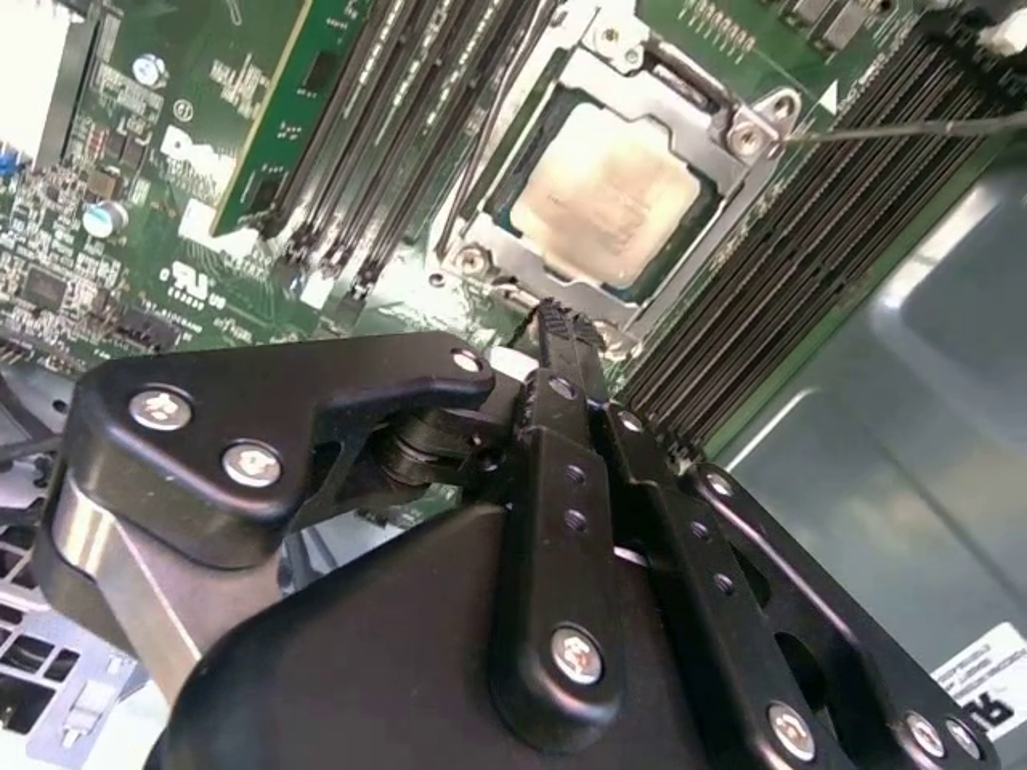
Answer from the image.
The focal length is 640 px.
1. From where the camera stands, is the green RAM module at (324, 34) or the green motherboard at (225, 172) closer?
The green RAM module.
